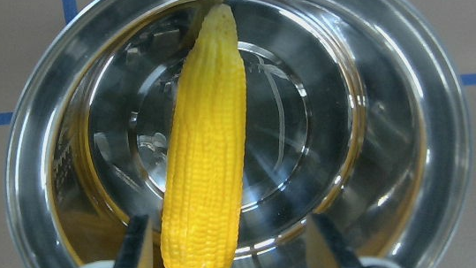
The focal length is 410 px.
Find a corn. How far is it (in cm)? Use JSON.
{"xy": [206, 150], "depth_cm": 24.5}
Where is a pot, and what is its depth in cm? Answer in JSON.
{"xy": [358, 140], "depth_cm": 27.7}
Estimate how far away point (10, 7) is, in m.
0.299
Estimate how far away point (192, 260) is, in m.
0.260
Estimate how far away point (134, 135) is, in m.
0.287
